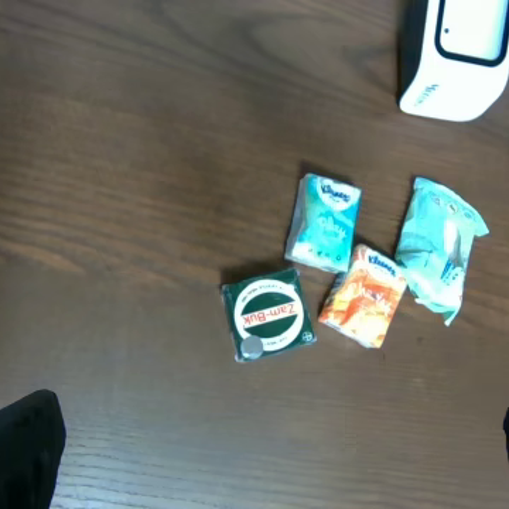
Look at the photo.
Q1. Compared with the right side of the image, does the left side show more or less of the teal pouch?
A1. less

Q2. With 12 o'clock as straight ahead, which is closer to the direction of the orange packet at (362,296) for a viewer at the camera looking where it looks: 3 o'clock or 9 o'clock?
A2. 3 o'clock

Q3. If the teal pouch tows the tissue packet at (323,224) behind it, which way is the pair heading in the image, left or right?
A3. right

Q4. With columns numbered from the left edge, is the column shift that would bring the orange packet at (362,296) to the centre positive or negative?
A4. negative

